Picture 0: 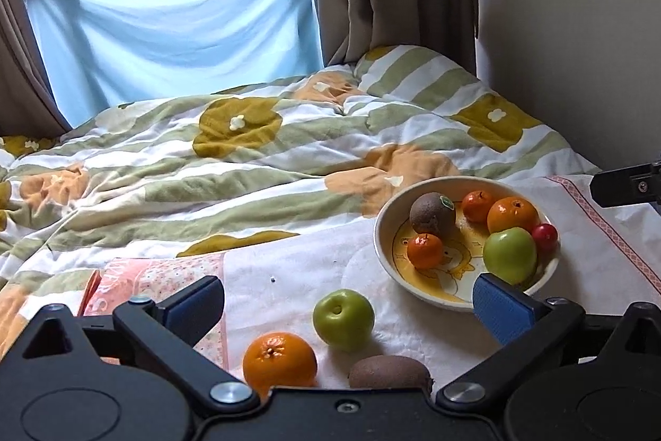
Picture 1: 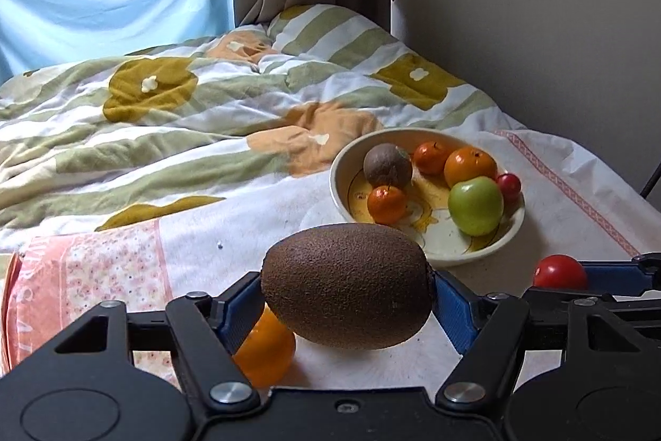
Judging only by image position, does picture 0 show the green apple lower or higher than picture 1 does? lower
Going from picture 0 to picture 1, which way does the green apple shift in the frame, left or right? right
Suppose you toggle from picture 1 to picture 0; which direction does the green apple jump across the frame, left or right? left
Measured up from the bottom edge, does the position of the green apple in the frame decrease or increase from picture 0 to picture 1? increase
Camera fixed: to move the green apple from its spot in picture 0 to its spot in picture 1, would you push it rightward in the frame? yes
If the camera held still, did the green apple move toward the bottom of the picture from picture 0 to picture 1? no
